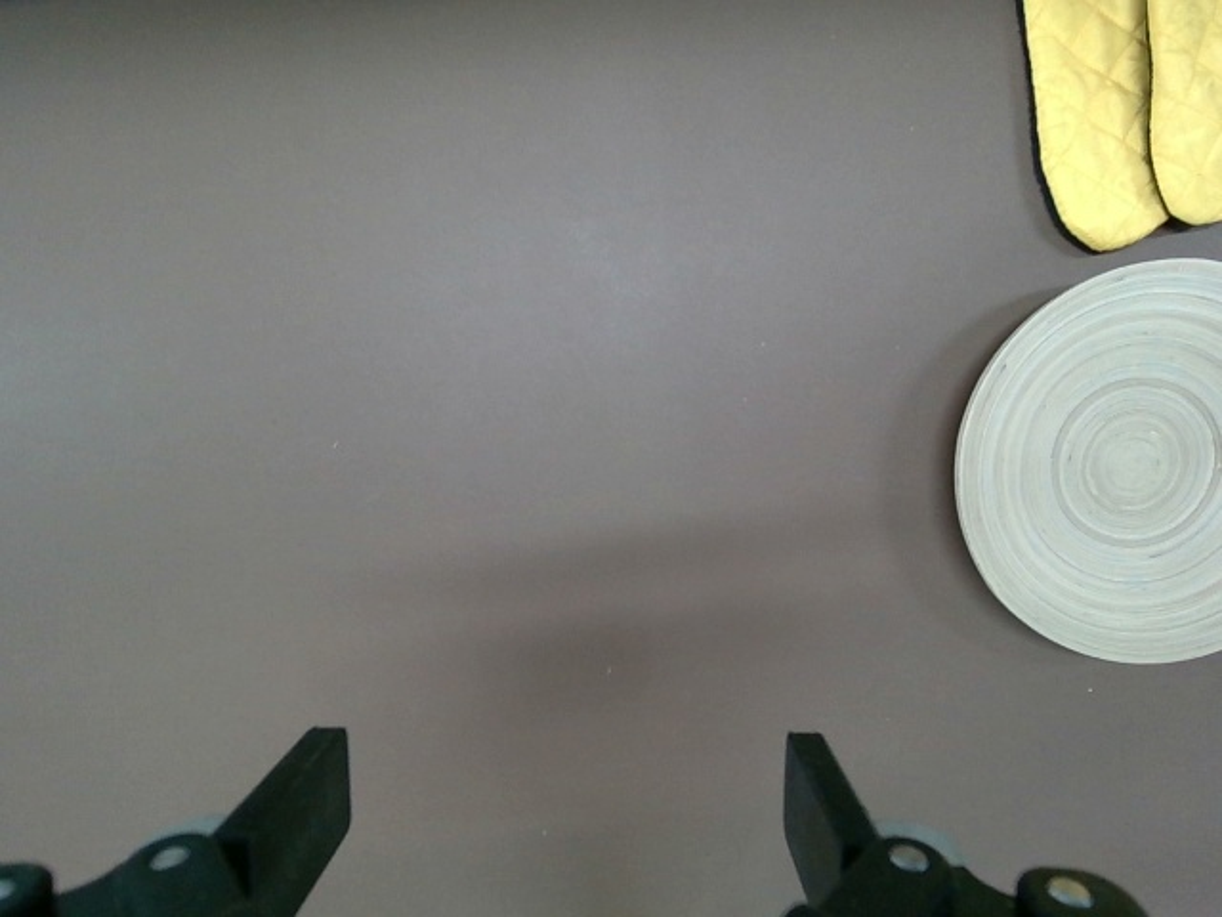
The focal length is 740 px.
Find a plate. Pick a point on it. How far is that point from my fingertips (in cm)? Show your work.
Where the fingertips would meet: at (570, 746), depth ≈ 16.4 cm
Plate: at (1089, 457), depth ≈ 55.7 cm
Forward = object depth - fingertip depth = 55.7 - 16.4 = 39.3 cm
Right of the fingertips ≈ 36.9 cm
Down from the fingertips ≈ -6.9 cm
Total distance = √(forward² + right² + down²) = √(39.3² + 36.9² + (-6.9)²) = 54.3 cm
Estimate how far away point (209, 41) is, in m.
0.53
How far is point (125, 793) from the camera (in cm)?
59.4
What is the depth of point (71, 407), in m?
0.56
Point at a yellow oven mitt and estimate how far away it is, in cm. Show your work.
Position in the image: (1089, 52)
Edges: (1036, 128), (1148, 117)
Size in pixels = √((1148 - 1036)² + (128 - 117)²) = 113 px
Actual size ≈ 8.1 cm
Distance from the camera = focal length · actual size / size in pixels = 740 · 8.1 / 113 = 53.0 cm
